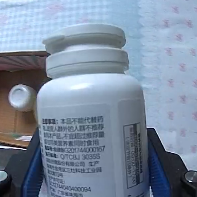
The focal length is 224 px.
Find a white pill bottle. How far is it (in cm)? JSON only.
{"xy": [92, 137], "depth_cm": 8.1}
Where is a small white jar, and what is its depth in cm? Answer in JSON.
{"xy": [20, 97], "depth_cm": 44.0}
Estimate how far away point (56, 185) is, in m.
0.085
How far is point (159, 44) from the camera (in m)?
0.425
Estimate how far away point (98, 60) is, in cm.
8.9
